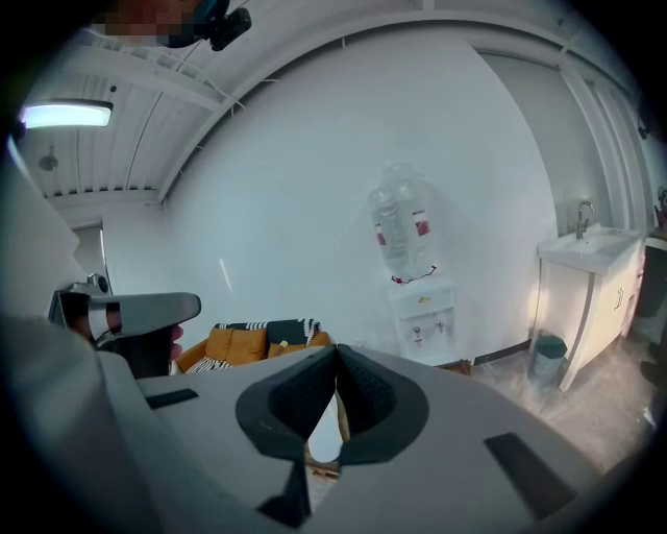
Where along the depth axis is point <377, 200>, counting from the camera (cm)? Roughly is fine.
I'd estimate 67 centimetres.
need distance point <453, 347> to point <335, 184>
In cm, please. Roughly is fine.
About 113 centimetres apart.
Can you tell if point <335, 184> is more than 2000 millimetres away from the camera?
Nope.
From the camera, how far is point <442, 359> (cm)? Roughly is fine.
It's about 64 centimetres away.
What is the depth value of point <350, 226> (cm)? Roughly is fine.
Depth: 94 centimetres.
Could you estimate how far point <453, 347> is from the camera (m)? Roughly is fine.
It's 0.62 metres away.
